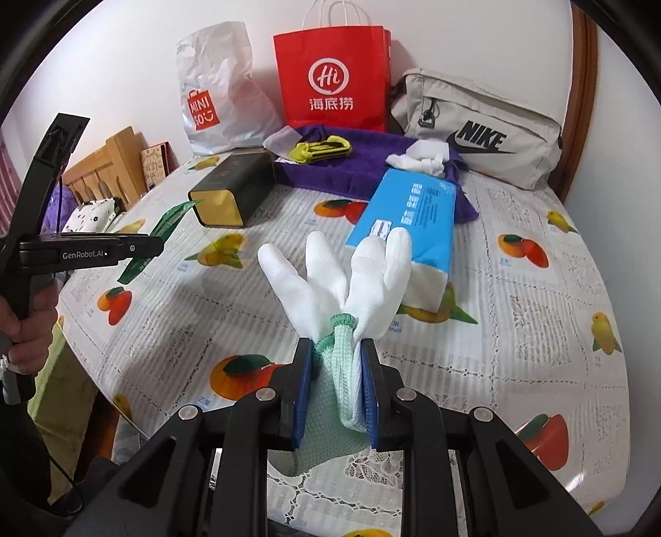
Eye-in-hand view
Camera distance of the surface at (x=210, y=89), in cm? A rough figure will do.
~37 centimeters

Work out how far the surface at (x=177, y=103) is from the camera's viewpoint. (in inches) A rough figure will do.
~22 inches

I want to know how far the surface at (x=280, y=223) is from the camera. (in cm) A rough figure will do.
~31 centimeters

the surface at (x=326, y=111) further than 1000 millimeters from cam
no

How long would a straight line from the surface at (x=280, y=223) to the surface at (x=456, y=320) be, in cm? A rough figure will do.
~23 centimeters

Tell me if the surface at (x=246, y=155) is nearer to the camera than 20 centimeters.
no

